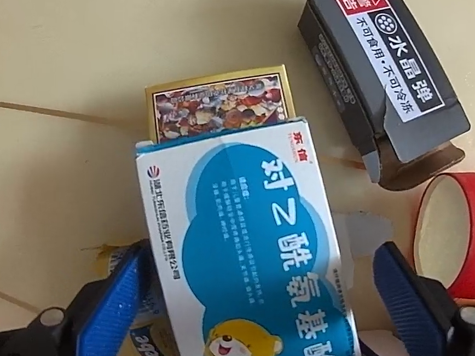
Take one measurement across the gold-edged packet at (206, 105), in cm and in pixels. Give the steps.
Real span ≈ 5.9 cm
Opposite edges: (147, 115), (290, 91)
Span in pixels = √((290 − 147)² + (115 − 91)²) = 145 px
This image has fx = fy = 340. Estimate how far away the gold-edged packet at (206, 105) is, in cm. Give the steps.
Depth = focal length × real span / span in pixels = 340 × 5.9 / 145 = 13.8 cm
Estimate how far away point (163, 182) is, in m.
0.105
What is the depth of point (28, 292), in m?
0.129
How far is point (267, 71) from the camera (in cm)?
13.7
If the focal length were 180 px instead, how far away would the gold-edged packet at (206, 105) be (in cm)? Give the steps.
Depth = focal length × real span / span in pixels = 180 × 5.9 / 145 = 7.3 cm
